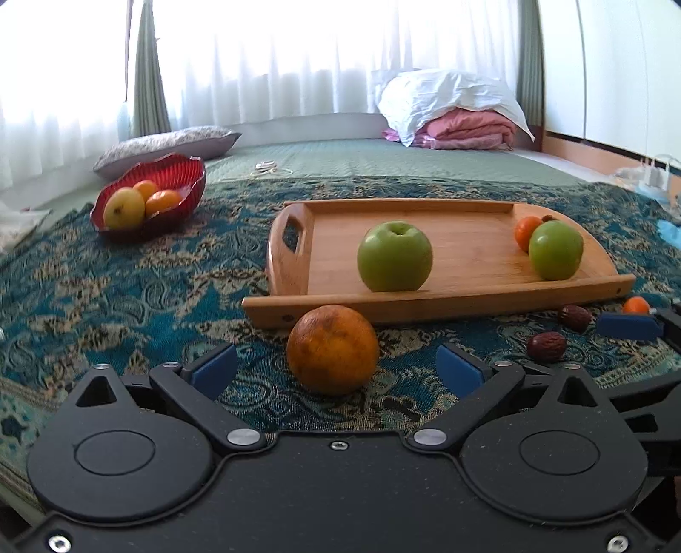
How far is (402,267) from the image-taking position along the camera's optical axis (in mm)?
223

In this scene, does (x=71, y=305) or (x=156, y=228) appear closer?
(x=71, y=305)

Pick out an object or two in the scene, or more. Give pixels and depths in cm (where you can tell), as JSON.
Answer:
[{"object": "red bowl", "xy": [170, 187]}, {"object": "wooden tray", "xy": [464, 251], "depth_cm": 32.2}, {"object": "large orange", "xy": [333, 349], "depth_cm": 15.9}, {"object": "pillow", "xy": [166, 145], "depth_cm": 112.8}]

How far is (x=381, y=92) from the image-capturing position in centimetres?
149.6

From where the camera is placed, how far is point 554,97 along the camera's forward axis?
125.2cm

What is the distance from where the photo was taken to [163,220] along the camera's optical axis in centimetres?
40.8

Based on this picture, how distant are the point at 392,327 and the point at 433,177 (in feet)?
1.831

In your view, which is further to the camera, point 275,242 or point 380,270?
point 275,242

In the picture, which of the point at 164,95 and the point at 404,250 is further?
the point at 164,95

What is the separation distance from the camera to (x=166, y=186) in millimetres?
527

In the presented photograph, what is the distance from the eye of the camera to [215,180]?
0.803 meters

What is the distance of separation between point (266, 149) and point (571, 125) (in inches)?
61.14

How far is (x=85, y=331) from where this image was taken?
0.210 metres

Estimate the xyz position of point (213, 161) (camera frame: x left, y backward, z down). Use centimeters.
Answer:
(52.9, -121.2, -45.0)

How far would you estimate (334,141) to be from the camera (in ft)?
5.180

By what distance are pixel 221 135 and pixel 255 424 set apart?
1.357 metres

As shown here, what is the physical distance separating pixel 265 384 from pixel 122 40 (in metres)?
1.957

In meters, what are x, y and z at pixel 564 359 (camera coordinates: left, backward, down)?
(-0.161, -0.178, 0.065)
